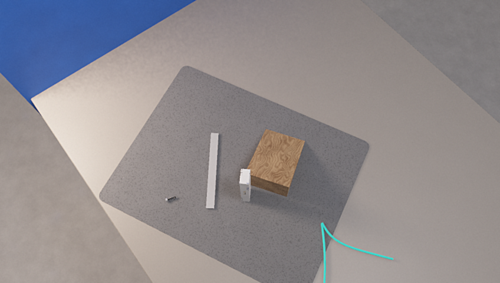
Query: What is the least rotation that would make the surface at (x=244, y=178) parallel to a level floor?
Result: 0 deg
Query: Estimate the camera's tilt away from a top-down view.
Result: 24 deg
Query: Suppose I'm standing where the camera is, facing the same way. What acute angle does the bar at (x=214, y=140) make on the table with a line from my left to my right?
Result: 89 deg
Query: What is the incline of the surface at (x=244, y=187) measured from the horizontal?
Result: 90 deg
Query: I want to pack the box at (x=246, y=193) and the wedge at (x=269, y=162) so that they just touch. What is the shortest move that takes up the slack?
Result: 0.008 m
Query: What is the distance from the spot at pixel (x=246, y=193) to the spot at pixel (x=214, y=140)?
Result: 0.191 m
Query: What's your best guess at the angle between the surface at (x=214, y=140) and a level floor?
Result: 1 deg
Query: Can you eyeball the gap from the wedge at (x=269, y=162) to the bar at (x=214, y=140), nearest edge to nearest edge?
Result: 0.075 m
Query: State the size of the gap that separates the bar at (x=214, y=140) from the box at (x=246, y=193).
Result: 0.065 m
